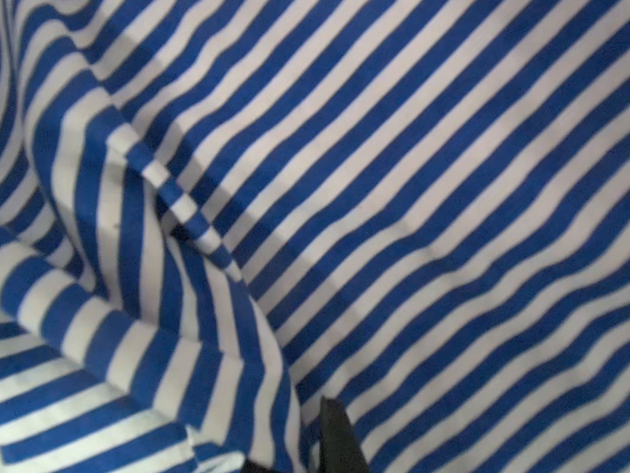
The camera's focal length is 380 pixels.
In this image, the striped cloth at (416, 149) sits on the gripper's right.
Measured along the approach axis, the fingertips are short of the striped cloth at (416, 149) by 3 cm.
